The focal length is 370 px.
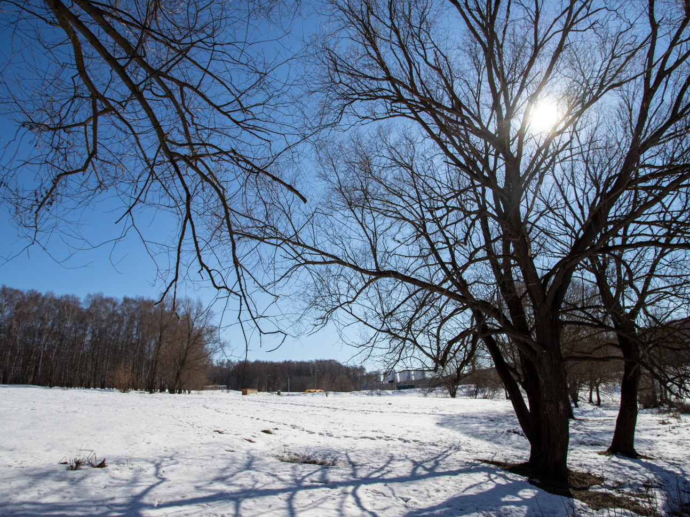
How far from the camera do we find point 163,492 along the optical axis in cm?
436

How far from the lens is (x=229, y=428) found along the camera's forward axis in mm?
9567

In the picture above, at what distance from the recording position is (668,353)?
9.60 metres

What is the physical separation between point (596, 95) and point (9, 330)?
61881mm

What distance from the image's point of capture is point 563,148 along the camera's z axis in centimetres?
557

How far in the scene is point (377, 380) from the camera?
6.83 meters

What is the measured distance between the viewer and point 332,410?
59.5 feet

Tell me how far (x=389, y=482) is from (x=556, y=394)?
334cm

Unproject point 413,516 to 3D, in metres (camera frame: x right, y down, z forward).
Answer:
(0.83, 3.17, 4.41)

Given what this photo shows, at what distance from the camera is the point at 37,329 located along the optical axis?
46.3 m

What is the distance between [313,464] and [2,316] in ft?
185

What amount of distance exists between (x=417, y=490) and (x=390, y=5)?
8.05 metres

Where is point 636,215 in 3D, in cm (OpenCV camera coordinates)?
(443, -64, 566)

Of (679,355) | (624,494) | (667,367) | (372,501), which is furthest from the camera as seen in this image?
(667,367)

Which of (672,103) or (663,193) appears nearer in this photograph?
(663,193)

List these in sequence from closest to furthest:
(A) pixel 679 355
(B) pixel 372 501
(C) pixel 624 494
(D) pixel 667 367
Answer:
(B) pixel 372 501 → (C) pixel 624 494 → (A) pixel 679 355 → (D) pixel 667 367

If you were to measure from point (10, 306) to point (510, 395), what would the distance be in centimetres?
5785

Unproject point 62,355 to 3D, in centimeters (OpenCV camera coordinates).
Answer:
(-3829, 1325, 4849)

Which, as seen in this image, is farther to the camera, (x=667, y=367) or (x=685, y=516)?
(x=667, y=367)

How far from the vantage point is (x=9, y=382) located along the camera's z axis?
4463 cm

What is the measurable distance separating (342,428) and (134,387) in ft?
103

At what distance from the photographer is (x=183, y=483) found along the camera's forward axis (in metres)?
4.82
